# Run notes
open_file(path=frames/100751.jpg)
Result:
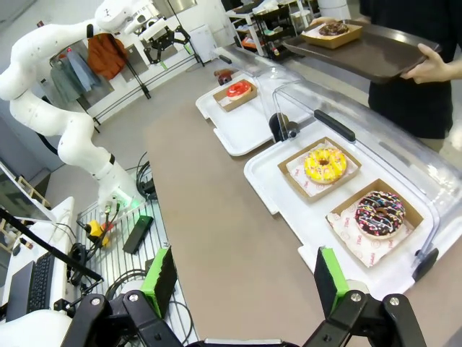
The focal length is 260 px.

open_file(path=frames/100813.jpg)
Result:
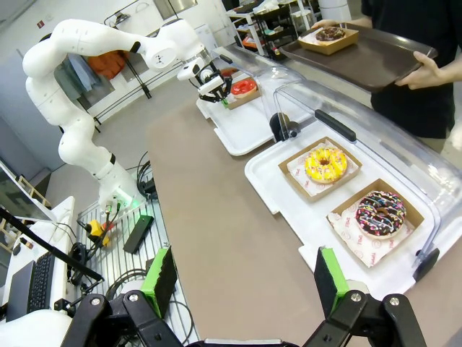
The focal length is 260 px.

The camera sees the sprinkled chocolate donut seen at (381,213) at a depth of 16 in.
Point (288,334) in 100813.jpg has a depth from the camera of 15 in.
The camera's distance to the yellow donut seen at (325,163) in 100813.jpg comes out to 22 in.
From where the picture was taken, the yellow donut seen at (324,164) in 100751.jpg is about 22 in away.
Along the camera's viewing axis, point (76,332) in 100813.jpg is 3 in out.
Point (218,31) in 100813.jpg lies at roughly 140 in from the camera.
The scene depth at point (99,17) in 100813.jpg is 109 in.
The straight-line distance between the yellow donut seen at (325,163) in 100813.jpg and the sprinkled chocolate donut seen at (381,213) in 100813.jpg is 7 in.
